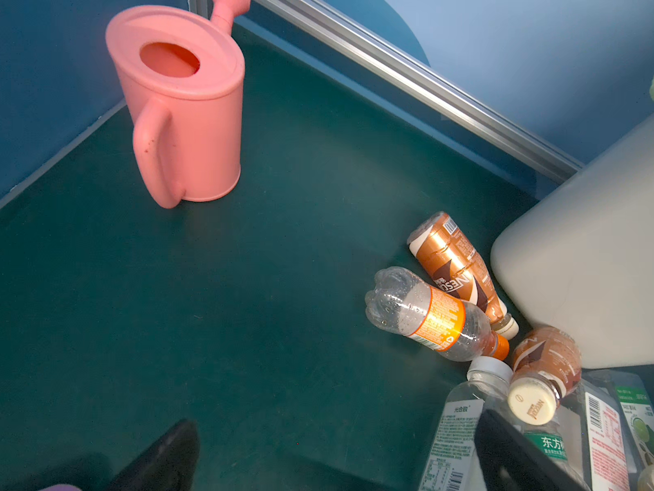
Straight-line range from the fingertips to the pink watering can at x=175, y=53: 26.7 centimetres.
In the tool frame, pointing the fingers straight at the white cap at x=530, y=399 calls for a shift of 16.4 centimetres right and 10.5 centimetres down.
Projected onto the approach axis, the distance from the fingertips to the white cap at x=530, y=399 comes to 9.1 centimetres.
